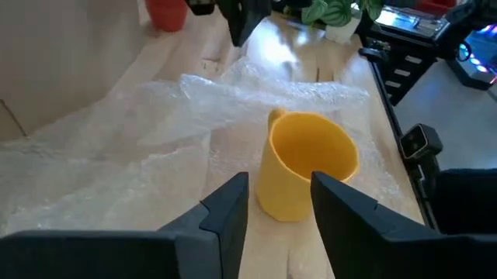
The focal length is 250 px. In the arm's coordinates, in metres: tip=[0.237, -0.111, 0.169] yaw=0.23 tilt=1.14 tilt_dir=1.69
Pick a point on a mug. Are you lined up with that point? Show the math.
Mug: pixel (304, 167)
Spot straight below the gripper: below the image
Offset right in the image ≈ 0.086 m
Offset up in the image ≈ 0.127 m
Image right, in the arm's axes = (cos(yaw), sin(yaw)) = (cos(0.23), sin(0.23)) = (0.974, 0.228)
Image up, in the arm's axes = (-sin(yaw), cos(yaw)) = (-0.228, 0.974)
Move = offset right × image right + offset up × image up = 0.086 × (0.974, 0.228) + 0.127 × (-0.228, 0.974) = (0.055, 0.143) m
New position = tip + move = (0.237, -0.111) + (0.055, 0.143) = (0.292, 0.032) m
Distance to move = √(0.055² + 0.143²) = 0.153 m
Lined up (within 0.02 m)? 0.153 ≥ 0.02, so no
